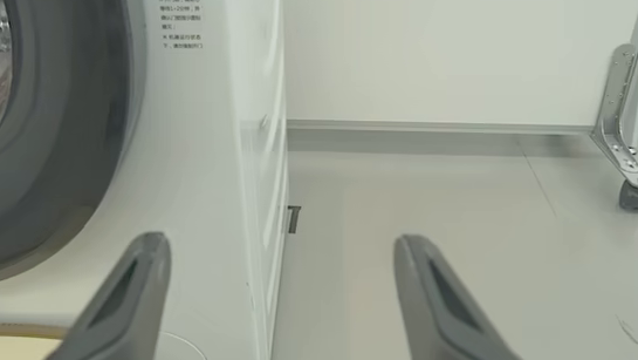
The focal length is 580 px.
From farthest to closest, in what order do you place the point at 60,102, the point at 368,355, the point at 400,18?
the point at 400,18 → the point at 368,355 → the point at 60,102

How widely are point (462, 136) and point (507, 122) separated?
117mm

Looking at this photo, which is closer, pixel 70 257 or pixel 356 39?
pixel 70 257

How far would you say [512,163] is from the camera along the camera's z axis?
107.3 cm

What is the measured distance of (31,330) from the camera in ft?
1.688

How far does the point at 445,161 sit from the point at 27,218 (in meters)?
0.806

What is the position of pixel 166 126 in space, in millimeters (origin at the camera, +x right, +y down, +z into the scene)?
(-111, -39, 411)

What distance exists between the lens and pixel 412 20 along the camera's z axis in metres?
0.963

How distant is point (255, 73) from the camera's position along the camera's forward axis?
0.461m

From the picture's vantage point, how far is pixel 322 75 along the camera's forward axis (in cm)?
102.2

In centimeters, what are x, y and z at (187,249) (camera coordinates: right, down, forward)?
(-11.0, 5.8, 47.1)

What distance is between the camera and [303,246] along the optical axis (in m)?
0.848

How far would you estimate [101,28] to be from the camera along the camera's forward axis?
33.3 centimetres

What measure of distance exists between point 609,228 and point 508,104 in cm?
26.3

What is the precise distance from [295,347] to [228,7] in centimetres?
43.7

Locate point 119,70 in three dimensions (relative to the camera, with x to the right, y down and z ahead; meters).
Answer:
(-0.123, -0.067, 0.347)

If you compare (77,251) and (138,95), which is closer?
(138,95)

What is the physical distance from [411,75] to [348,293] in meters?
0.430

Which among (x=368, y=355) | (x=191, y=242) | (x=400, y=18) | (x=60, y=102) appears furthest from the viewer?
(x=400, y=18)

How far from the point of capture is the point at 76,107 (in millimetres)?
363

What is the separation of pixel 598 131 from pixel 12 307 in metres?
0.958

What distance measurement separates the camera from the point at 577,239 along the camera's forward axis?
2.897ft
